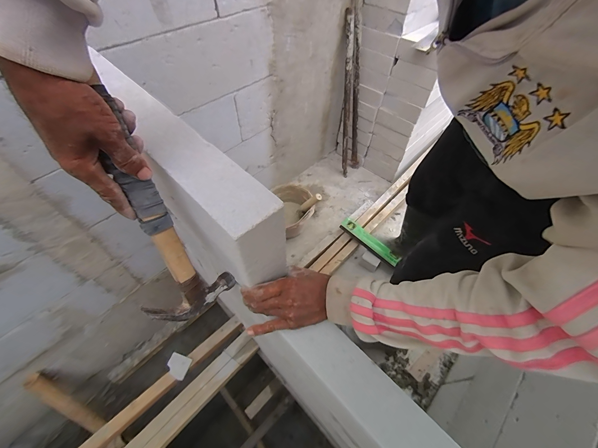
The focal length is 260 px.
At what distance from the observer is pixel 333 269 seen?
1.122 m

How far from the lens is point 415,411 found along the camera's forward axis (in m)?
0.375

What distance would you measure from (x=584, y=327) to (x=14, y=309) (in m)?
1.207

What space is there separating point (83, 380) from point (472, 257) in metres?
1.558

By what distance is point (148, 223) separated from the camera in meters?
0.327

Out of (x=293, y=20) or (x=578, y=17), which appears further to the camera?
(x=293, y=20)

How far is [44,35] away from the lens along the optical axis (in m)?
0.195

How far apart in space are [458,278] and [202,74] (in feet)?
2.730

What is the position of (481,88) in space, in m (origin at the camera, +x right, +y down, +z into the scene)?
(0.148, -0.110, 0.213)

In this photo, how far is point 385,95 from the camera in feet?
4.077

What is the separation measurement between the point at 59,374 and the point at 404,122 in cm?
183.3

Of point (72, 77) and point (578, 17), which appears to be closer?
point (578, 17)

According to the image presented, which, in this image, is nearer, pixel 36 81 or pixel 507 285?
pixel 36 81

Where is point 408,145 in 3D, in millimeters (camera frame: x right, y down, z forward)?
(562, -402, 1347)

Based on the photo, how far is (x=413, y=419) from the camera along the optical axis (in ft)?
1.211

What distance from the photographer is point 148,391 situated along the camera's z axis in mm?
847

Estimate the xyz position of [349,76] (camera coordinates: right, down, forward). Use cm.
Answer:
(22.8, -66.8, 119.0)

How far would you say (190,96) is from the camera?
783 mm

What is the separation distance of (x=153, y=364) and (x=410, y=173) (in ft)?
6.291

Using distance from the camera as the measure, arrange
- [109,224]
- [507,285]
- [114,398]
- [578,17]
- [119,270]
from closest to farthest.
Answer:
[578,17] → [507,285] → [109,224] → [119,270] → [114,398]

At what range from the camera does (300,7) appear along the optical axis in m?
0.886

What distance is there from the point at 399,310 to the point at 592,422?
1.090 ft

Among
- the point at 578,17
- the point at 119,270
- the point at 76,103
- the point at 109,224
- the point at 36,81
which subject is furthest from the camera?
the point at 119,270
